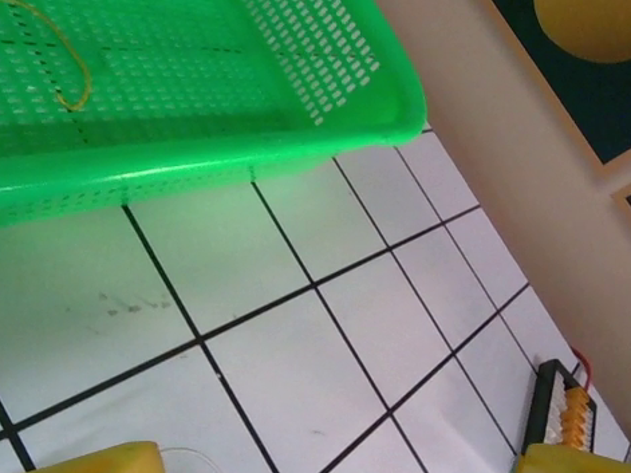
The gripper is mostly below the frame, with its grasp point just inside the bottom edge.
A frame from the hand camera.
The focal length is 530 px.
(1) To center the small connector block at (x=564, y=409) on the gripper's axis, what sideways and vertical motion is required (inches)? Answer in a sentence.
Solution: The in-plane displacement from the gripper axis to the small connector block at (x=564, y=409) amounts to 8.0 in right and 9.5 in down.
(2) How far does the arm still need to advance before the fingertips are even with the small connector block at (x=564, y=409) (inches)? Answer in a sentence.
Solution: The axial distance from the jaws to the small connector block at (x=564, y=409) is 11.8 in.
